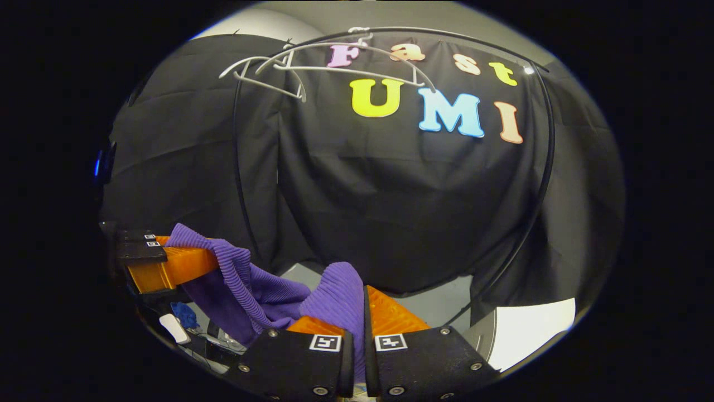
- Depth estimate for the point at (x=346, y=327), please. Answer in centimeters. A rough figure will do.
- 8cm
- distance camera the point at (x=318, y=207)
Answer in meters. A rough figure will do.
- 1.14m
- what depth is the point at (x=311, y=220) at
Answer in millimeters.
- 1184mm
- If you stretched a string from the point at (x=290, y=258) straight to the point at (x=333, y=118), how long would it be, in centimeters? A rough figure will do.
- 121cm
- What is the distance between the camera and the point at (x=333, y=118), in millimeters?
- 917mm
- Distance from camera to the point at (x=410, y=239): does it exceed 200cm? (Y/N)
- N
